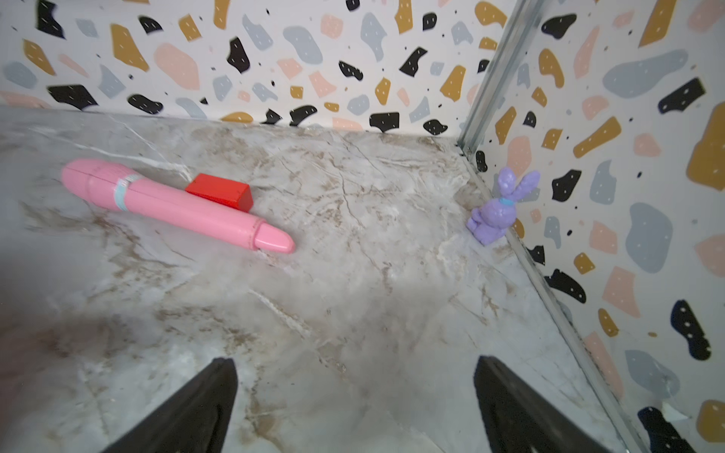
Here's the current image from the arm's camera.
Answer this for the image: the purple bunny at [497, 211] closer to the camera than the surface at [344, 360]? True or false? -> False
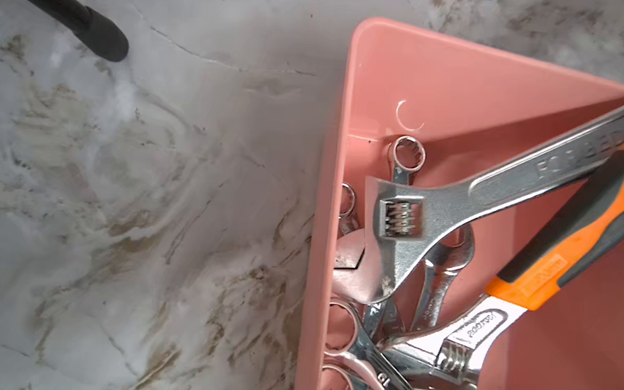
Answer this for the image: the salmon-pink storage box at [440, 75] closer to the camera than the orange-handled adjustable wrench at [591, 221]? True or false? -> False
